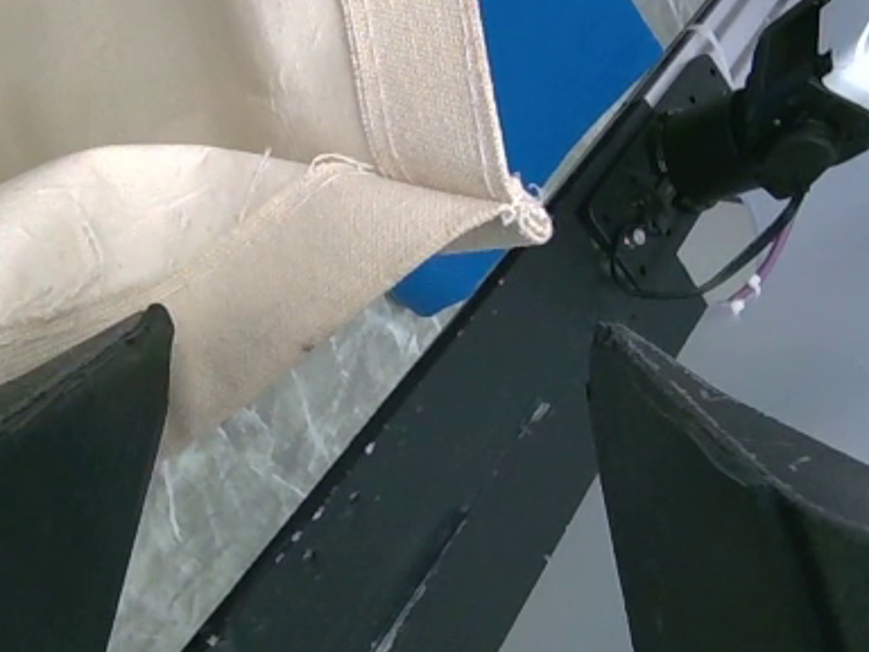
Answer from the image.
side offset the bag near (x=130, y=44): left by 7.4cm
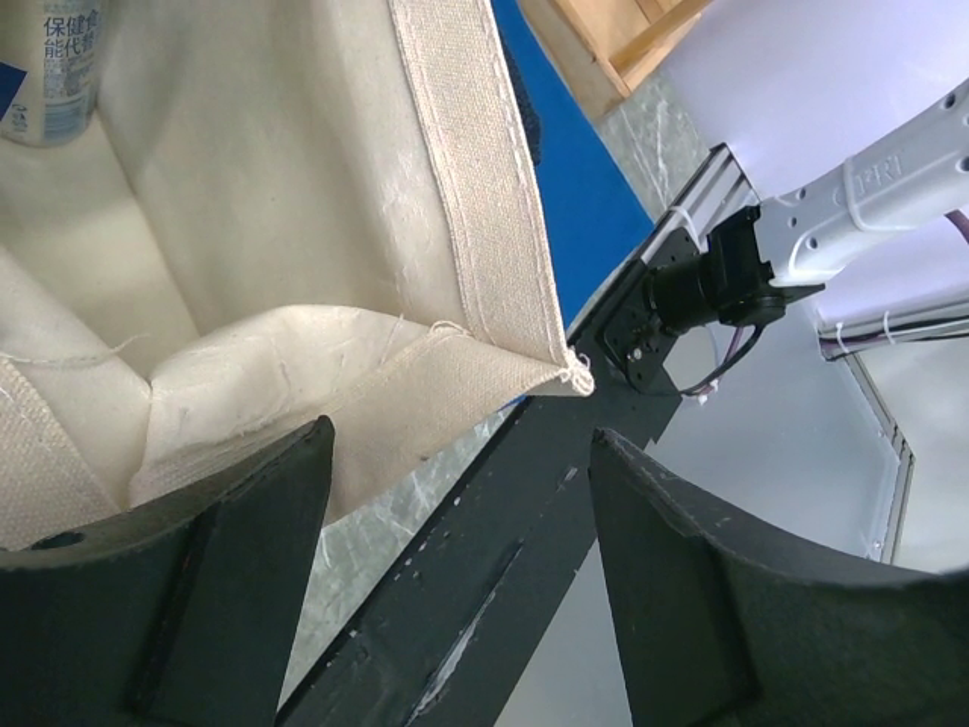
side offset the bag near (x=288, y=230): left by 7.5cm
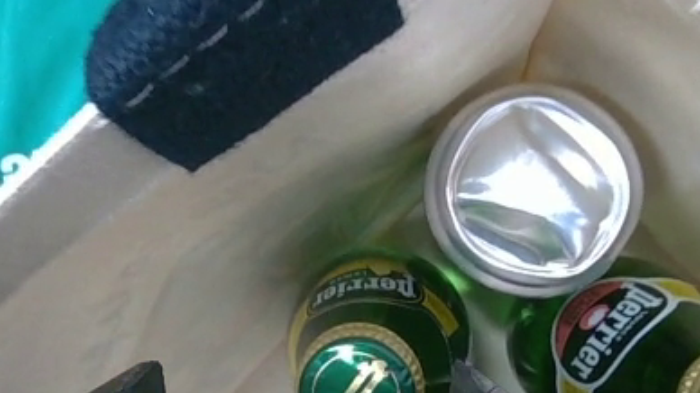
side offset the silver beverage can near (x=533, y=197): right by 5.7cm
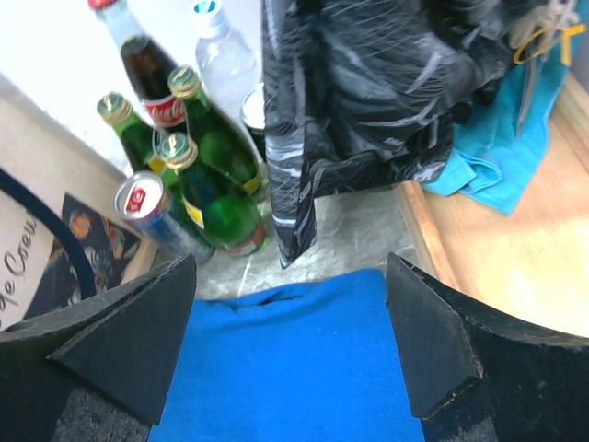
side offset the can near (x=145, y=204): left by 14.0cm
